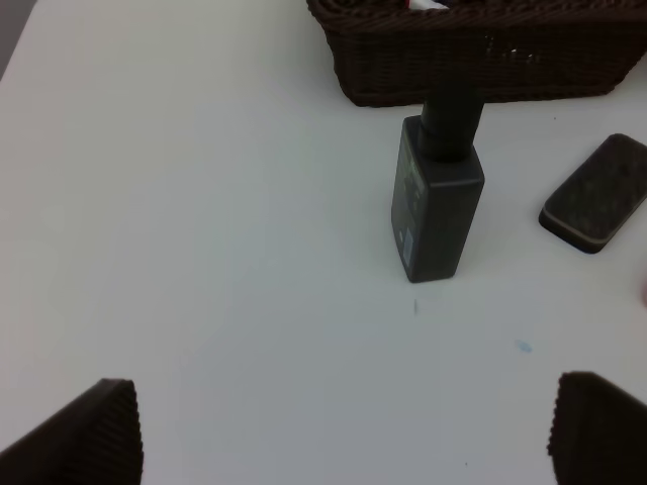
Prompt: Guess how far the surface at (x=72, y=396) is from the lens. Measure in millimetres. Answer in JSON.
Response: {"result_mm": 364}

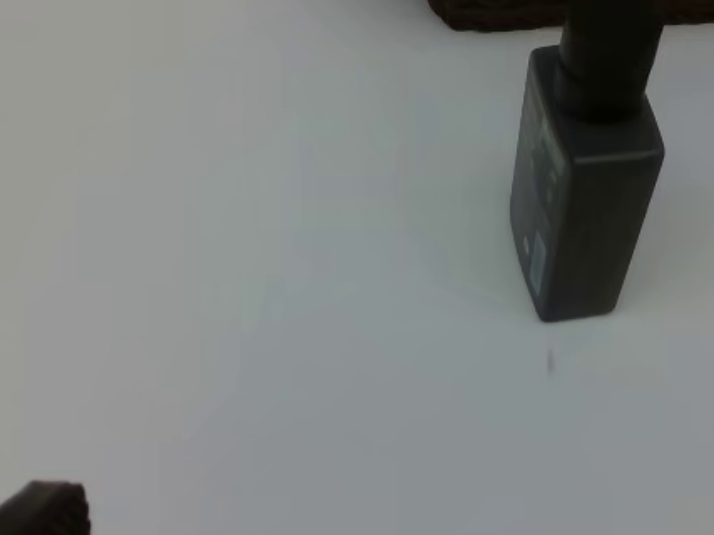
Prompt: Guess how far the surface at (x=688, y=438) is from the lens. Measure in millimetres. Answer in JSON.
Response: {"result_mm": 381}

